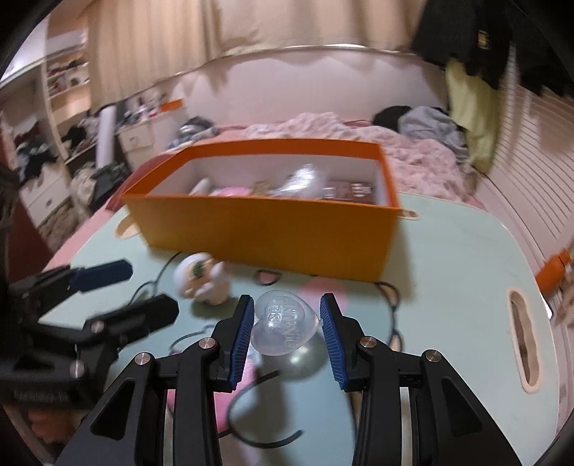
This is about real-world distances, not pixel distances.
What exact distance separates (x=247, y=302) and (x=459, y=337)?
148 millimetres

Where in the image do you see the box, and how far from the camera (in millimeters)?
(272, 233), 150 millimeters

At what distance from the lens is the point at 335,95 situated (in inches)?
44.79

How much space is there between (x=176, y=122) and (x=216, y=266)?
5.611 ft

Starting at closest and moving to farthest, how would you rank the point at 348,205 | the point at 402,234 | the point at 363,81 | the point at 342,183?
the point at 348,205, the point at 402,234, the point at 342,183, the point at 363,81

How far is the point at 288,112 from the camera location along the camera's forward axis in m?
1.298

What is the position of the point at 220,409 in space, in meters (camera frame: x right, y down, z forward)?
(-0.038, 0.097, 0.098)

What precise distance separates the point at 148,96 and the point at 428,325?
2.238m

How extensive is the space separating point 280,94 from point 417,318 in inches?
59.60

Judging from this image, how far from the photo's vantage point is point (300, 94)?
119.3cm

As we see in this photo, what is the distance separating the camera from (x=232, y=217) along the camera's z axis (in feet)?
0.492

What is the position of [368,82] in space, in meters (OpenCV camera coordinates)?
(0.512, -0.994, 1.013)

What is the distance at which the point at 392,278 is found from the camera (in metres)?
0.160

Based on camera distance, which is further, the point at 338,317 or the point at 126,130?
the point at 126,130

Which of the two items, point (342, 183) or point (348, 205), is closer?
point (348, 205)

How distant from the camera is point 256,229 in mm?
152

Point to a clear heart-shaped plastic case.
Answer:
(283, 328)

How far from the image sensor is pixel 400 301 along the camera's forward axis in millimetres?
143

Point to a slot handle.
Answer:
[521,344]

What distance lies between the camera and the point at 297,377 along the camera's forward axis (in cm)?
11.3
